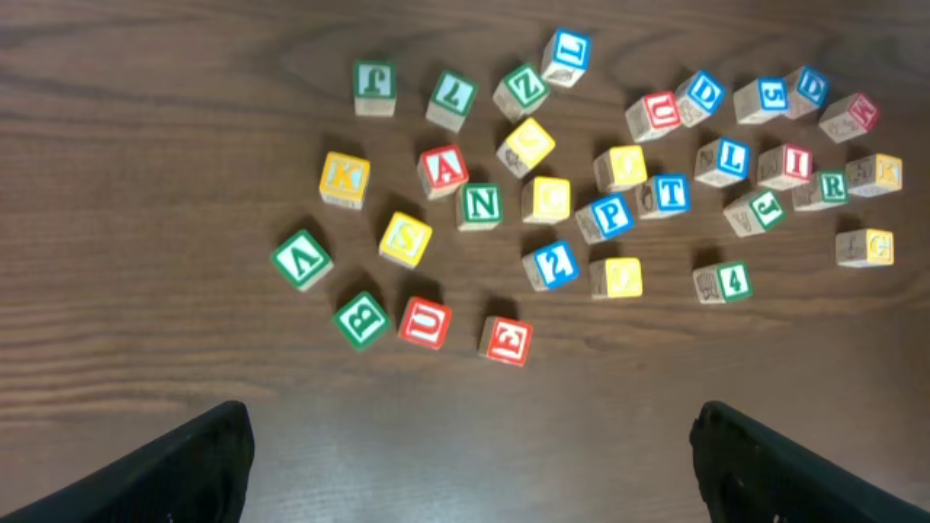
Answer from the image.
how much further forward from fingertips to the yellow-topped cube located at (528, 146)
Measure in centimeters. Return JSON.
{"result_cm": 29.7}
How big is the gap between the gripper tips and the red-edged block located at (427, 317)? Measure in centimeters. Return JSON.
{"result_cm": 24.0}
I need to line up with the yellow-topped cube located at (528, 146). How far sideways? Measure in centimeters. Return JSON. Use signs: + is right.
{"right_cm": 4.6}
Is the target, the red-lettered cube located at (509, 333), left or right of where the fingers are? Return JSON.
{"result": "right"}
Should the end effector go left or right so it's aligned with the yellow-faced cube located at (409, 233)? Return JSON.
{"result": "left"}
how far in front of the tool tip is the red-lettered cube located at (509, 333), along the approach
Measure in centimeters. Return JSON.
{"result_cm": 21.7}
